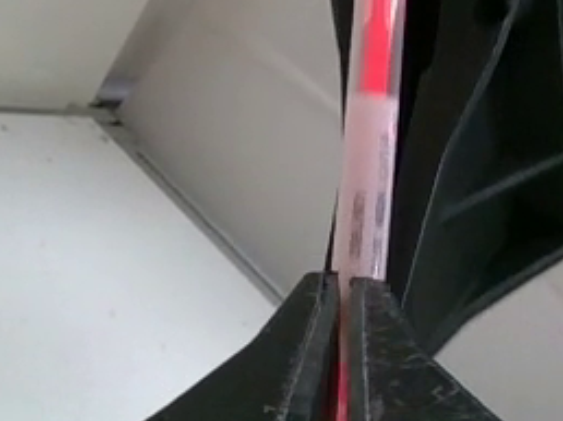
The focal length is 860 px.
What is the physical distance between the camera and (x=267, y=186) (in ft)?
2.708

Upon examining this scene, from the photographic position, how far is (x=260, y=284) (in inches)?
29.81

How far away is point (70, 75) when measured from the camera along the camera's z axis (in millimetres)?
799

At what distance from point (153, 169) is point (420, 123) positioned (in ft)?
2.310

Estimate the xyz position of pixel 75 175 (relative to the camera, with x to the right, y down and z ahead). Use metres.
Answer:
(-0.167, -0.029, 0.727)

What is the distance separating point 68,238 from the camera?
0.648m

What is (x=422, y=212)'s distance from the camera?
16.2cm

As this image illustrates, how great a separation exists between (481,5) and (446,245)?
0.052m

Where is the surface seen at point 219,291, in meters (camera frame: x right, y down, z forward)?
(-0.048, 0.065, 0.703)

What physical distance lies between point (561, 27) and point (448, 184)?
0.172 feet

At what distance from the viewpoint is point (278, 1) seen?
806 mm

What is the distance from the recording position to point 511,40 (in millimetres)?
194

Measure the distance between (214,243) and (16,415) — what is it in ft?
1.015

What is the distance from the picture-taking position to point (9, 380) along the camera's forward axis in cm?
50.4

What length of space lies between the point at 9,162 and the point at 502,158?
558 mm

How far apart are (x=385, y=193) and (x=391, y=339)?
0.170 ft

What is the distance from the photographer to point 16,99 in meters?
0.773

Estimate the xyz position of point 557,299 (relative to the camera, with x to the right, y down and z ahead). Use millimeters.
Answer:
(230, 74, 690)
